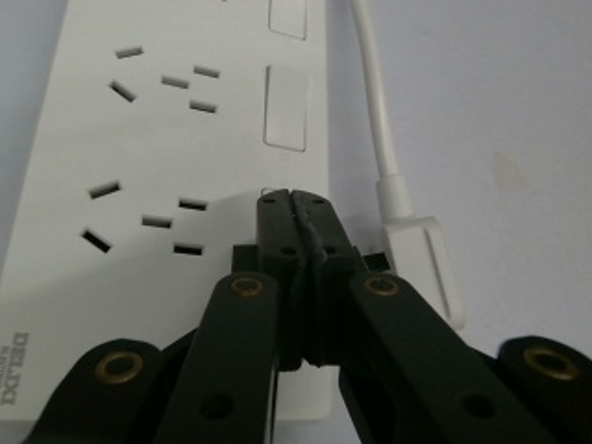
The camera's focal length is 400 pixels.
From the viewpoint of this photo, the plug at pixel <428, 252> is 12.5 cm away.
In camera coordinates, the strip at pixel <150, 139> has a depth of 11.2 cm.
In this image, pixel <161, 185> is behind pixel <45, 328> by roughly 2.0 cm.
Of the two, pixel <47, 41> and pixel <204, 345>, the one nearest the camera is pixel <204, 345>.
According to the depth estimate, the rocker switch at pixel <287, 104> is 13.3 cm from the camera.
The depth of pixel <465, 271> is 17.5 cm.
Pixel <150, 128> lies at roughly 11.3 cm from the camera.
